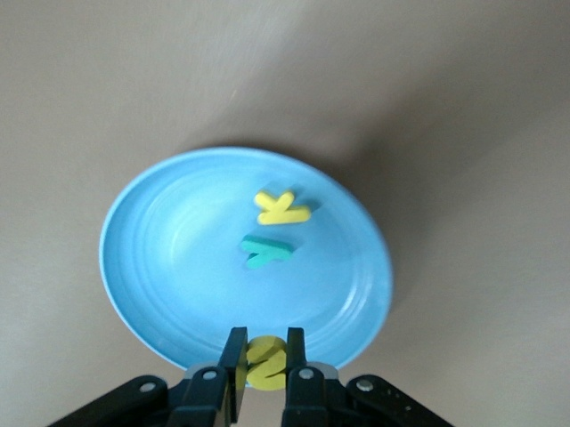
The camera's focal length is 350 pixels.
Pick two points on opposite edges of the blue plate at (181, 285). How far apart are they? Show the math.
Real size ≈ 18.9 cm
Edge pixels: (100, 258), (387, 256)
Size in the image = √((387 − 100)² + (258 − 256)²) = 287 px
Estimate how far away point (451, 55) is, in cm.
18.6
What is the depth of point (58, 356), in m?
0.318
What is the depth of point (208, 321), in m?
0.270
